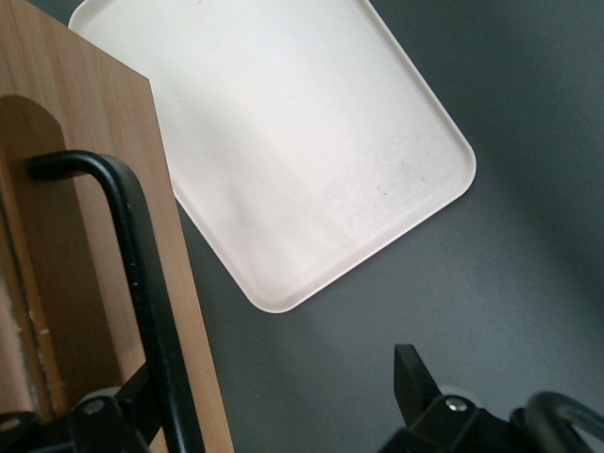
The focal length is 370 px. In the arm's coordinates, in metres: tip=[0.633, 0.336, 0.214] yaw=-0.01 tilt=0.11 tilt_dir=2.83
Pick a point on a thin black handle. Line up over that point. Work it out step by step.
Thin black handle: at (142, 284)
Where the gripper would land: (320, 255)
Error right in the picture ~ -0.036 m
Error up in the picture ~ 0.041 m, after correcting for the viewing angle (in raw pixels, the point is below the landing spot)
Picture right, in the arm's axes = (cos(yaw), sin(yaw)) = (cos(-0.01), sin(-0.01)) = (1.000, -0.010)
Picture up, in the arm's axes = (-sin(yaw), cos(yaw)) = (0.010, 1.000)
Move = error right * picture right + error up * picture up = -0.036 * (1.000, -0.010) + 0.041 * (0.010, 1.000) = (-0.036, 0.041) m
Target = tip + move = (0.633, 0.336) + (-0.036, 0.041) = (0.597, 0.377) m
Length of the move = sqrt((-0.036)**2 + 0.041**2) = 0.055 m
Lined up before the move (within 0.02 m)? 0.055 >= 0.02, so no
